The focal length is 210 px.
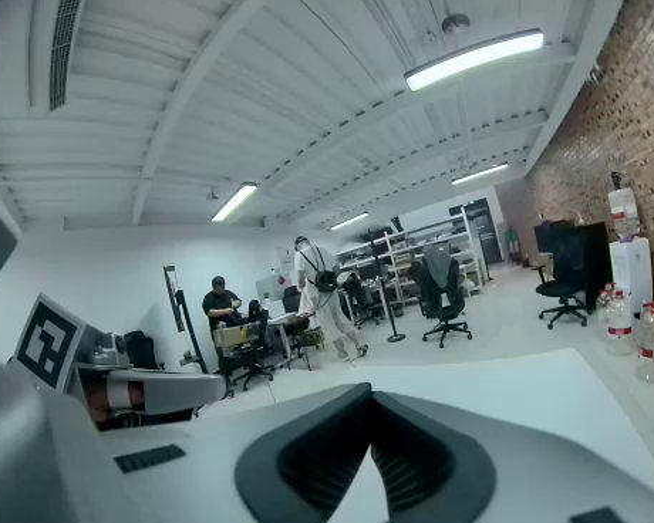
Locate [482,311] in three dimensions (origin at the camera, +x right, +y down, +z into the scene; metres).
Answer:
(2.392, 0.766, 2.710)

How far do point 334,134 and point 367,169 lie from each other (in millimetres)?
1348

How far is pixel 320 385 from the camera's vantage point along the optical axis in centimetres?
216.2

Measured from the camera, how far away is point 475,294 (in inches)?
147.80

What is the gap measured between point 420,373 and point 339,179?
12.440 feet

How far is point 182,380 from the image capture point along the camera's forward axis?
0.144 m

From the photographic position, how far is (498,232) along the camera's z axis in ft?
13.130

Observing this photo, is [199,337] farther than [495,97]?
Yes

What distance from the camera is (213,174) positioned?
9.161 ft

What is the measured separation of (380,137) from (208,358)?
4.238 metres

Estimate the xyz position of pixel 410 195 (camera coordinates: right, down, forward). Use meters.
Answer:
(1.913, -1.595, 4.708)

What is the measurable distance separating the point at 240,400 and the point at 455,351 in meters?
2.573

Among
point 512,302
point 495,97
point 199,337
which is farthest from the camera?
point 199,337

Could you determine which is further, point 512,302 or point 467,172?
point 467,172

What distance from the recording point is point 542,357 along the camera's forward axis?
14.74 inches

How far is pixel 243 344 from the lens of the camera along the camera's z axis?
8.955 feet

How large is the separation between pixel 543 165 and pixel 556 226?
1747mm

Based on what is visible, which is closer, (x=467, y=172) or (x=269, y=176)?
(x=269, y=176)

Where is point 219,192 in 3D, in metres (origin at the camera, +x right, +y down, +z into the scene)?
(-1.733, -1.105, 3.310)

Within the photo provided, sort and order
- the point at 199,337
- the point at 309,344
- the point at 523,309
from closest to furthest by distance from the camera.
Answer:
the point at 523,309 < the point at 199,337 < the point at 309,344

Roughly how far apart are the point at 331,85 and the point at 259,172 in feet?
5.580

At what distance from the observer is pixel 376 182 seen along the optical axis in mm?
3932

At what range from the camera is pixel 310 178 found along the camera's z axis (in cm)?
362.5
